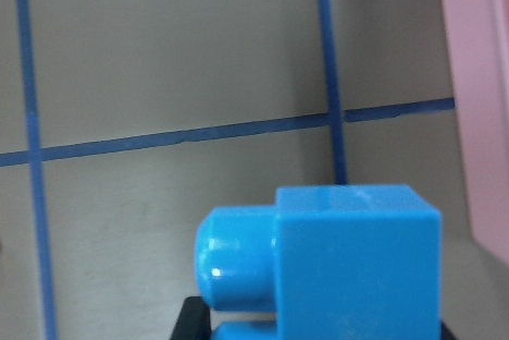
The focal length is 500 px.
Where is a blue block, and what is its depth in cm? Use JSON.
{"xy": [340, 259], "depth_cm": 11.7}
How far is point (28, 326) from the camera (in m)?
0.399
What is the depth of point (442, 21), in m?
0.410
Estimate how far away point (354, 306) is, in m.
0.117
